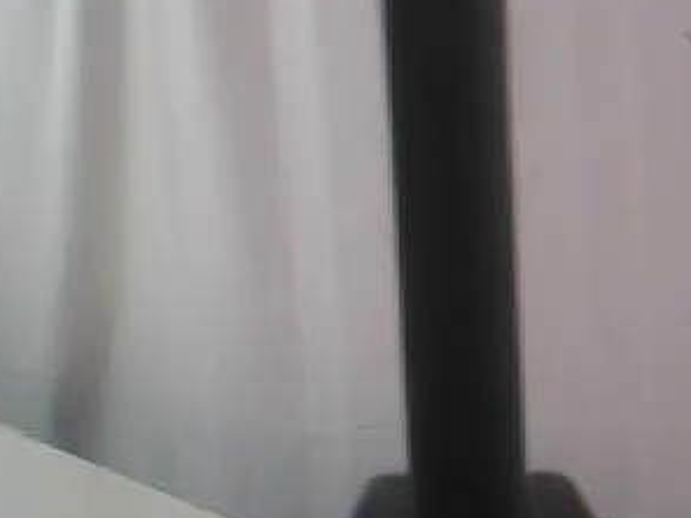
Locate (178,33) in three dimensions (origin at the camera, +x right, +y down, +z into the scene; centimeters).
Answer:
(-16.3, -22.3, 115.8)

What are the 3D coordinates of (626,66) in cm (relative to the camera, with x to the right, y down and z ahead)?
(19.1, -13.1, 76.7)

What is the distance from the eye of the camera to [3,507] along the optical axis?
41.69 inches

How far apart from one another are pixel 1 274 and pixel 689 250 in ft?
3.312

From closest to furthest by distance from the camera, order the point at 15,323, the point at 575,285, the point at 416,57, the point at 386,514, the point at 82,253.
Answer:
the point at 416,57 → the point at 386,514 → the point at 575,285 → the point at 82,253 → the point at 15,323

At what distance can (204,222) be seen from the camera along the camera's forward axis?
1.168 meters

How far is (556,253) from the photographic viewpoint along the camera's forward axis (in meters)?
0.830

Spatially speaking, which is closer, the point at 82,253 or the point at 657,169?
the point at 657,169

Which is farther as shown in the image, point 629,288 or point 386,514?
point 629,288

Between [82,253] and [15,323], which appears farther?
[15,323]

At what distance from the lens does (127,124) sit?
1248 millimetres

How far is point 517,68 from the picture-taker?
83.7cm

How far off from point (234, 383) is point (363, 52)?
0.378 meters

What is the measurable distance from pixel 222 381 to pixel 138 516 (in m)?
0.187

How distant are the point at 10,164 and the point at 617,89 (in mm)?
899

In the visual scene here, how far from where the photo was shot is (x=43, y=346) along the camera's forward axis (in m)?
1.449

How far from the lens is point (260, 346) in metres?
1.122

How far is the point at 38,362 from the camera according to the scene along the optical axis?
1.464 m

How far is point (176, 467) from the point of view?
125.9 centimetres

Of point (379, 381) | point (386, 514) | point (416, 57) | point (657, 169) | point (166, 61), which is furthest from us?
point (166, 61)

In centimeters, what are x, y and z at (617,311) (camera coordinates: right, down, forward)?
(19.1, 3.7, 79.6)

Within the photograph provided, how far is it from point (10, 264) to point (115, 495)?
1.641 feet

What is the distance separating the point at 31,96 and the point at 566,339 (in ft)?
2.642
